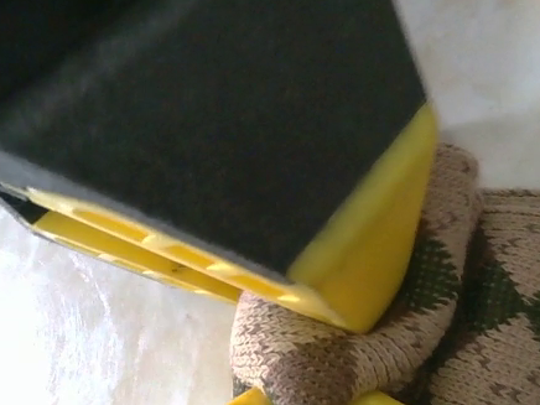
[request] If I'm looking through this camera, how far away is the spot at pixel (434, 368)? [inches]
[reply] 3.8 in
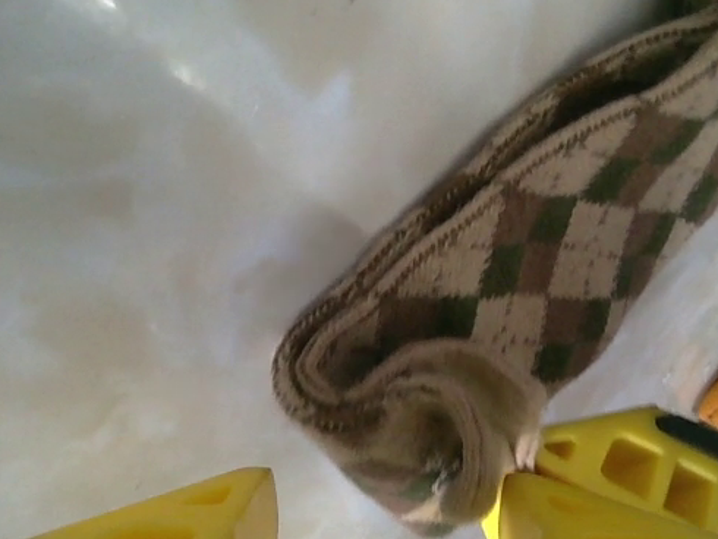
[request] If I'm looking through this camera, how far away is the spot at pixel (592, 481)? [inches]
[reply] 4.5 in
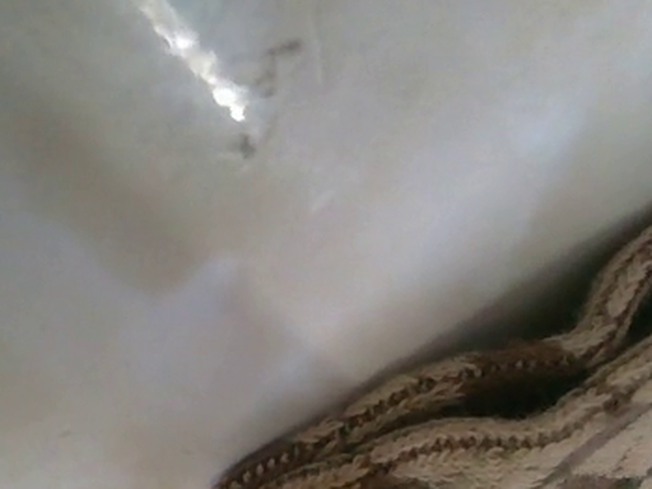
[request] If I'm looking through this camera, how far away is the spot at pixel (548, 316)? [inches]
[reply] 3.6 in
